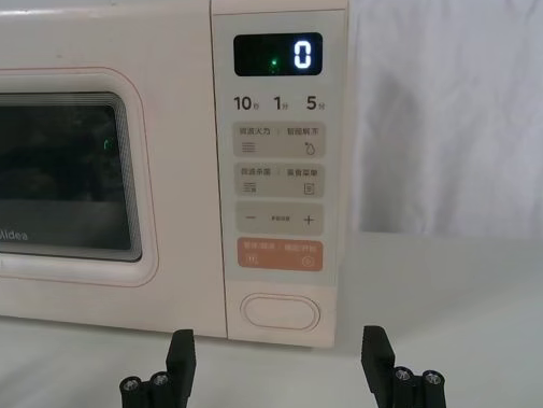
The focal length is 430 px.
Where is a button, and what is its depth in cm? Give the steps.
Pixel: (267, 310)
Edge pixels: (241, 309), (320, 314)
Apparent size = √((320 − 241)² + (314 − 309)²) = 79 px
True size ≈ 5.8 cm
Distance from the camera = focal length × true size / apparent size = 430 × 5.8 / 79 = 31.6 cm
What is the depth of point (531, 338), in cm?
33.6
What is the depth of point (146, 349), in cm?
33.0
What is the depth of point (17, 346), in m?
0.335
